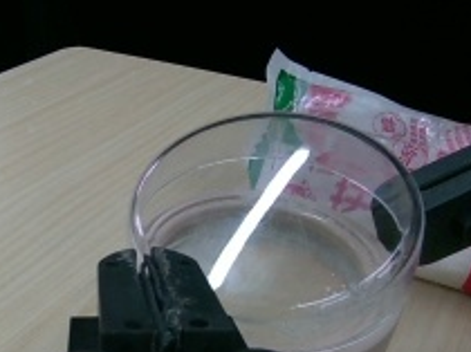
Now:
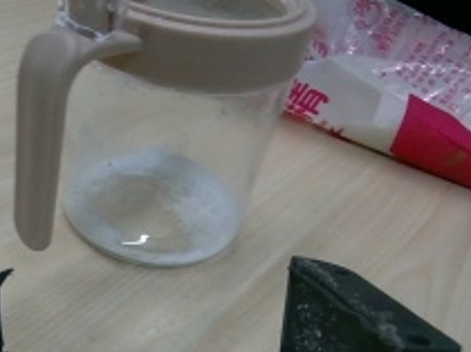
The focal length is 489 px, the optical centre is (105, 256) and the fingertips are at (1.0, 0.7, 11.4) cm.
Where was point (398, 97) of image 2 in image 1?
[468, 247]
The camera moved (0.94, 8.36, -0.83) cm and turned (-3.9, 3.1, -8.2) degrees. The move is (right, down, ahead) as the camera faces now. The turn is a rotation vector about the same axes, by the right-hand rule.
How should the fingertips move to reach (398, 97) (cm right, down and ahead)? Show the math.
Same point in image 1: (468, 247)
Lens distortion: small
Corrected for the turn = (468, 247) rotated by (3.9, -3.1, 8.2) degrees = (429, 263)
Parallax in y = 263 − 97 = 166 px
Pixels from centre = 263 − 256 = 7 px
Depth = (focal length × move down − pixels from centre × move ahead) ÷ parallax = (489 × 8.36 − 7 × (-0.83)) ÷ 166 = (4088.04 − (-5.81)) ÷ 166 = 4093.85 ÷ 166 = 24.7 cm
Right of the camera = (x − centre x) × depth ÷ focal length = (398 − 105) × 24.7 ÷ 489 = 14.8 cm
Down from the camera = (y − centre y) × depth ÷ focal length = (97 − 256) × 24.7 ÷ 489 = -8.0 cm
Offset = (right, down, depth) − fingertips = (14.8, -8.0, 24.7) − (1.0, 0.7, 11.4) = (13.8, -8.7, 13.3) cm
Between the fingers? no
